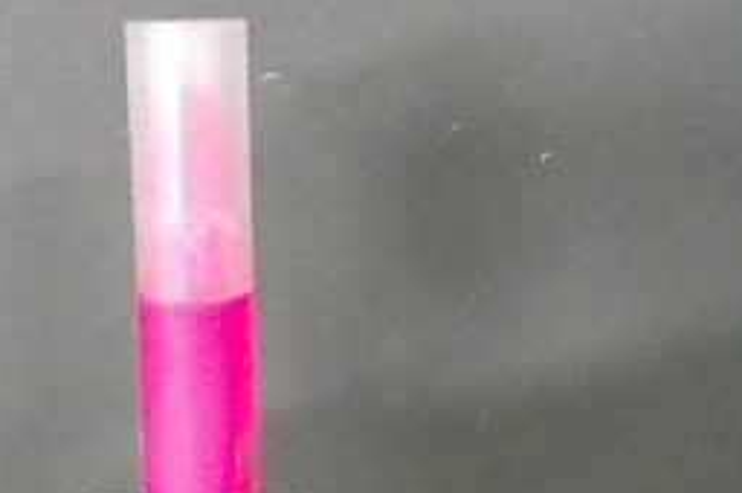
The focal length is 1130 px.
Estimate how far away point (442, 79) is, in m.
0.218
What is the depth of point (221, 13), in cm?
21.6
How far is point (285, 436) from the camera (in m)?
0.232
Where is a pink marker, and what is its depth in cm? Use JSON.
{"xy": [192, 352], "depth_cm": 13.9}
